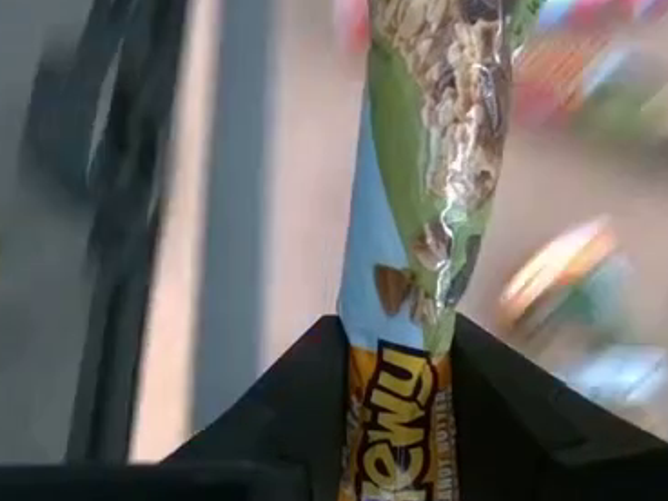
Operator: Looking at this photo, is pixel [118, 46] or pixel [411, 227] farther from where the picture was taken?
Robot: pixel [118, 46]
Operator: From where this photo was taken, how far away is pixel [589, 118] in centimeters? Round it. Number only.
Robot: 23
Operator: So how far away from us is pixel [536, 347] in this picture in centimeters? Round it. Number only.
Robot: 21
